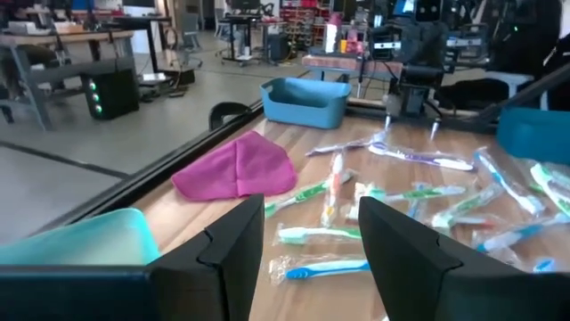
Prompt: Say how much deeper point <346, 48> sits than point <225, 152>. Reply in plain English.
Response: 1465 mm more distance.

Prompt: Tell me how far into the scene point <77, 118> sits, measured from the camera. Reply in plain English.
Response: The camera is 3249 mm from point <77, 118>.

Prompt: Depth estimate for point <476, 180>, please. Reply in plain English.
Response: 465 mm.

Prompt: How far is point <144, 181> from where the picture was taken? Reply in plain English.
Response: 417 mm.

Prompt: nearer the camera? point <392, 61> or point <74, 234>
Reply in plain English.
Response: The nearer one is point <74, 234>.

